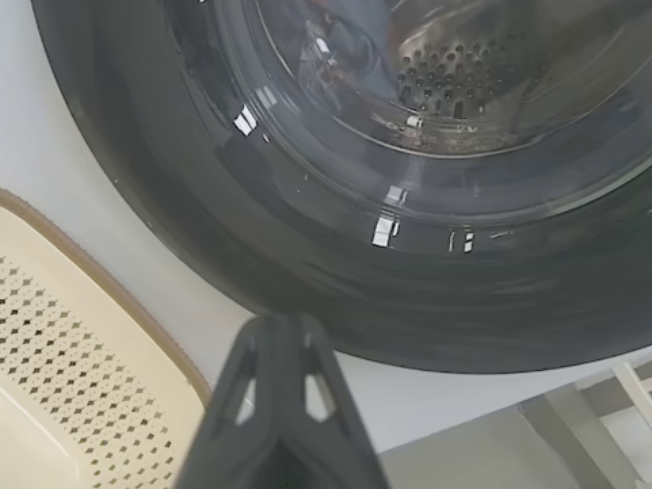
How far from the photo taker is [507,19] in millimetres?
427

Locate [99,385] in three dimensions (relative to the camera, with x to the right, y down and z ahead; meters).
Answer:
(-0.192, 0.121, 0.549)

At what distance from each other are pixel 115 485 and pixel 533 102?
0.424m

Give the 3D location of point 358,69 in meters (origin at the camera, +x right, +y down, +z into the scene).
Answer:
(0.024, -0.127, 0.483)

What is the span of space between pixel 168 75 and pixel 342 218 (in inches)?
5.79

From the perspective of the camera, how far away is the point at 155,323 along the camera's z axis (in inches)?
21.09

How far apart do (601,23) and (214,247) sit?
11.18 inches

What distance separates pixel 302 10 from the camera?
0.474 metres

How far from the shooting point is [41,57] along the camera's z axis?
459mm

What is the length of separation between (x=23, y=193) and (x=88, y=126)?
0.379ft

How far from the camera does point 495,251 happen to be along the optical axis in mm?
431

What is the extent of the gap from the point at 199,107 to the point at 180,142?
2.6cm

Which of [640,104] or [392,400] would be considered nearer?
[640,104]

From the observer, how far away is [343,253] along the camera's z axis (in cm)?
44.7

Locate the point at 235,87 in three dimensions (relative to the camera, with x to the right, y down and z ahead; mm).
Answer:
(-61, -105, 440)

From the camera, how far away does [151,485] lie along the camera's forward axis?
1.598 ft

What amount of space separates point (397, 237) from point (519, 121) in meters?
0.113

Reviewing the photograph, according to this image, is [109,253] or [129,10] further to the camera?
[109,253]

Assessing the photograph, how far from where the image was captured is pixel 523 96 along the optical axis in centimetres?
44.2

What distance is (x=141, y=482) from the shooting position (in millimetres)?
499
